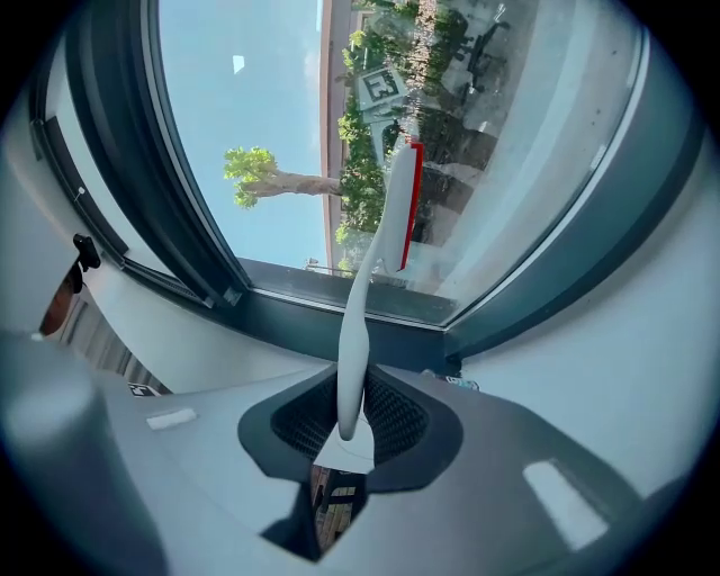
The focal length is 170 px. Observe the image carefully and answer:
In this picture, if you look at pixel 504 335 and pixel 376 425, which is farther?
pixel 504 335

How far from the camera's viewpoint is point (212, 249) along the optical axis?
0.308 m

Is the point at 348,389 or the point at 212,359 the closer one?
the point at 348,389

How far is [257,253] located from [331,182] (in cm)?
26.4

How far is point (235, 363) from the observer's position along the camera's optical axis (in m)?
0.381

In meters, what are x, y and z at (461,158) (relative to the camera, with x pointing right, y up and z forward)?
(0.113, 0.140, 0.145)

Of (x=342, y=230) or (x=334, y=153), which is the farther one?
(x=342, y=230)

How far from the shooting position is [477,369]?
30.1 cm

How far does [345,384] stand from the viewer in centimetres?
9.3

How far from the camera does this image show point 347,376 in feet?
0.309

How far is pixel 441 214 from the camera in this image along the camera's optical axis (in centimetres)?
20.7

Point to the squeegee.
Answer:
(388, 215)

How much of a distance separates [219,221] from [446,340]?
60.3 cm

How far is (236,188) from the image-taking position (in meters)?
0.225

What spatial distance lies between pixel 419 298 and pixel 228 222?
0.443 meters

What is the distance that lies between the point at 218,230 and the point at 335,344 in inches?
15.31

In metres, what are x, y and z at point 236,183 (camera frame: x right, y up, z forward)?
(-0.201, 0.165, 0.217)

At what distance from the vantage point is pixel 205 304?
382 millimetres
